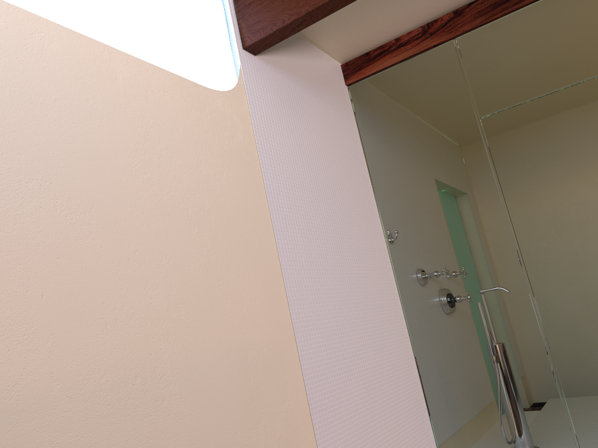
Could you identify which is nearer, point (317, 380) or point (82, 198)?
point (82, 198)

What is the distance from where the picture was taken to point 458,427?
2.68 meters

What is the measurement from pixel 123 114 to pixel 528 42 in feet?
6.81

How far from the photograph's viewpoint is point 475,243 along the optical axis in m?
2.66

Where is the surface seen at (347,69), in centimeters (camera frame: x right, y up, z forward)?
(30, 107, 315)

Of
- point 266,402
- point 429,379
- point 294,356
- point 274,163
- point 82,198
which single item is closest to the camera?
point 82,198

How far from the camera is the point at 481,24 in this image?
2.74 meters

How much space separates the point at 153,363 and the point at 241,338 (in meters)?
0.38

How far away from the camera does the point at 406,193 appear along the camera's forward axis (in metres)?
2.89

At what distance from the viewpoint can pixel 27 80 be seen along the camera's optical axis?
1.34m

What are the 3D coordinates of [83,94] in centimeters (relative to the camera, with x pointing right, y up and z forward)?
(-61, 43, 148)

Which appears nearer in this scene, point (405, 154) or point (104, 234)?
point (104, 234)

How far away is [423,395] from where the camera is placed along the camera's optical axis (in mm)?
2780

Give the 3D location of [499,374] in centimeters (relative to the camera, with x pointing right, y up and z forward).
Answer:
(99, -65, 257)

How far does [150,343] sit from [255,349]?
0.44 meters

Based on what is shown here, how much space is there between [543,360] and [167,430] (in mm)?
1857

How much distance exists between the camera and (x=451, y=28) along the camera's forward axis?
2.82 m

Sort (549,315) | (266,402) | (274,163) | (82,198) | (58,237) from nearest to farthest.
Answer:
(58,237) → (82,198) → (266,402) → (274,163) → (549,315)

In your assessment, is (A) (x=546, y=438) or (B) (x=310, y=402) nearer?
(B) (x=310, y=402)

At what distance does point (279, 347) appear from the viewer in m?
1.87

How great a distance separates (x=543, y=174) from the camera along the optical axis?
2.50 metres

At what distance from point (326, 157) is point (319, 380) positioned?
115 centimetres

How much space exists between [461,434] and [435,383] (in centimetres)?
28
